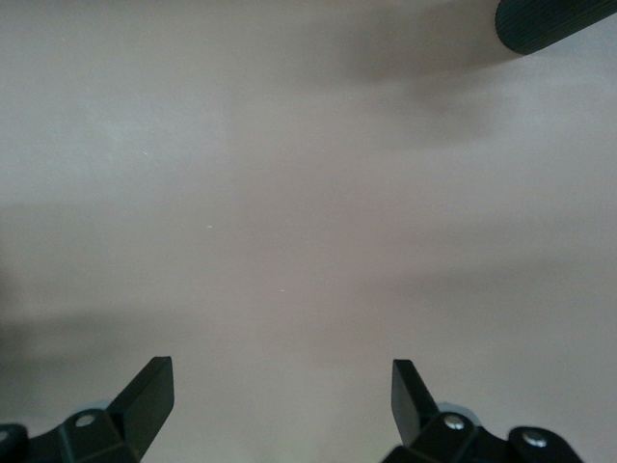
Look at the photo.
Tell me if pixel (43, 403) is nearer to the camera than 14 in.
Answer:
No
Pixel (33, 303) is how far from the camera?
Answer:
It's about 23.6 in away.
Could you estimate how far pixel (36, 40) is from the camera?
Answer:
Approximately 20.8 in.
What distance separates pixel (43, 403) from pixel (39, 355)?
Answer:
About 3.5 in.
Camera distance of pixel (195, 218)?
Answer:
22.7 in or so.
What's the camera's distance to pixel (517, 376)?
Answer:
Close to 24.8 in.
What's the camera's distance to pixel (271, 119)?
Answer:
Approximately 21.6 in.
